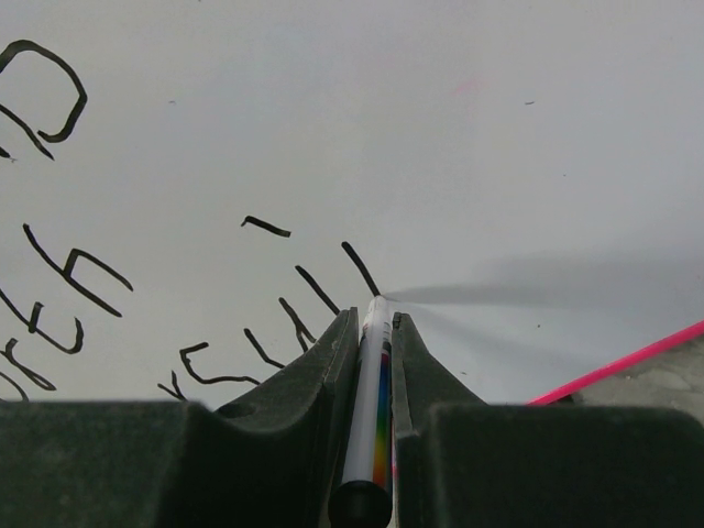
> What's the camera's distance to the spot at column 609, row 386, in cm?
21.9
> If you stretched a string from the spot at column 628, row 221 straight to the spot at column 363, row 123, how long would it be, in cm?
10.3
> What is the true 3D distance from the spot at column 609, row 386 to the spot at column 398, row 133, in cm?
15.9
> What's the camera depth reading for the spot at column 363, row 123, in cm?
16.8
